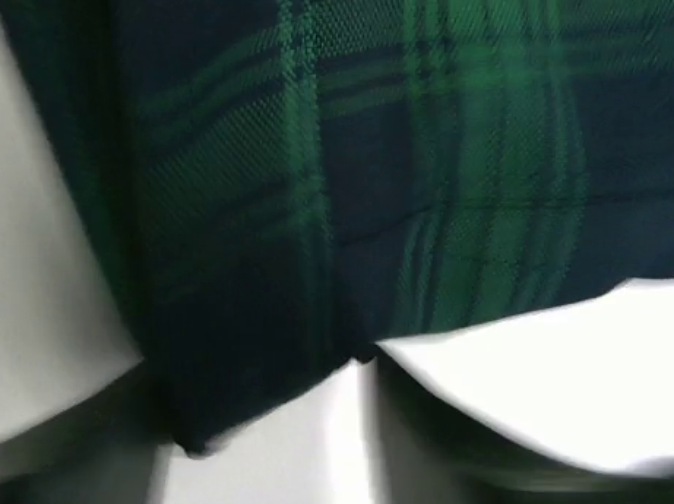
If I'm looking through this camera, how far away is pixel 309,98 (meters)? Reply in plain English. The estimated depth of pixel 309,98 from the camera is 0.129 metres.
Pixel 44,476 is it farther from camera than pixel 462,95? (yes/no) No
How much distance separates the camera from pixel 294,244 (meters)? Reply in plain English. The range from the camera to pixel 294,244 is 0.133 metres.
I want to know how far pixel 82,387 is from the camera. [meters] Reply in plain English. Pixel 82,387 is at a depth of 0.126 metres.
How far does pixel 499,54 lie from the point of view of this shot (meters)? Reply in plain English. Pixel 499,54 is at a depth of 0.150 metres.
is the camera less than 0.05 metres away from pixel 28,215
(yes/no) No
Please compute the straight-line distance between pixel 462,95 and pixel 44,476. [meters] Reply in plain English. The distance of pixel 462,95 from pixel 44,476 is about 0.127 metres.
